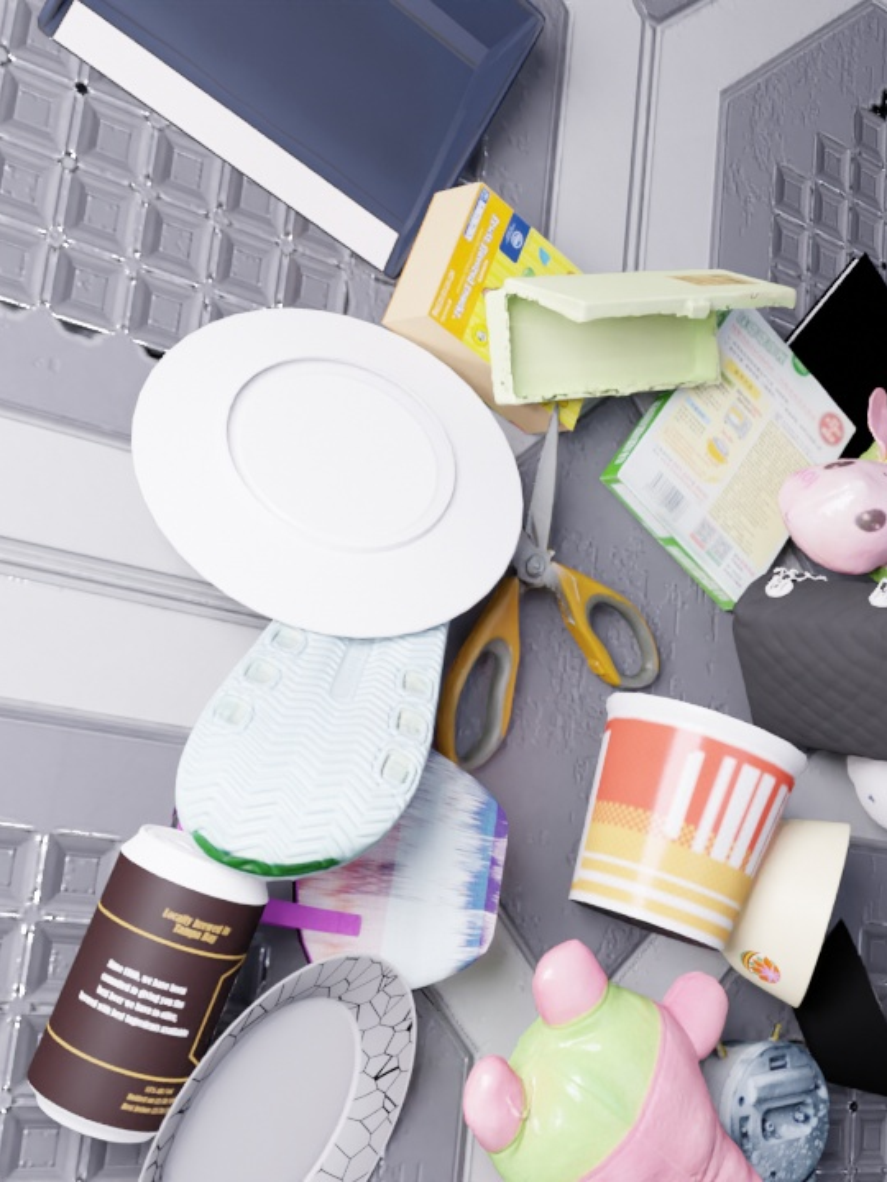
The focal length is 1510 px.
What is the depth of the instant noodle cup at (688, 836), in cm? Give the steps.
Endpoints: (714, 710), (641, 924)
Actual size ≈ 13.4 cm
Size in pixels = √((714 − 641)² + (924 − 710)²) = 226 px
Distance = focal length × actual size ÷ size in pixels = 1510 × 13.4 ÷ 226 = 89.5 cm
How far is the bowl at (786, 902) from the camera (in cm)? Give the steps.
Endpoints: (825, 820), (764, 991)
Actual size ≈ 11.4 cm
Size in pixels = √((825 − 764)² + (991 − 820)²) = 182 px
Distance = focal length × actual size ÷ size in pixels = 1510 × 11.4 ÷ 182 = 94.6 cm
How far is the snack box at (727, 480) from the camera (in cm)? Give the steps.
Endpoints: (807, 369), (662, 545)
Actual size ≈ 15.3 cm
Size in pixels = √((807 − 662)² + (545 − 369)²) = 228 px
Distance = focal length × actual size ÷ size in pixels = 1510 × 15.3 ÷ 228 = 101.3 cm
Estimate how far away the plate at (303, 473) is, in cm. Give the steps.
Endpoints: (133, 471), (519, 471)
Actual size ≈ 20.1 cm
Size in pixels = 519 − 133 = 386 px
Distance = focal length × actual size ÷ size in pixels = 1510 × 20.1 ÷ 386 = 78.6 cm
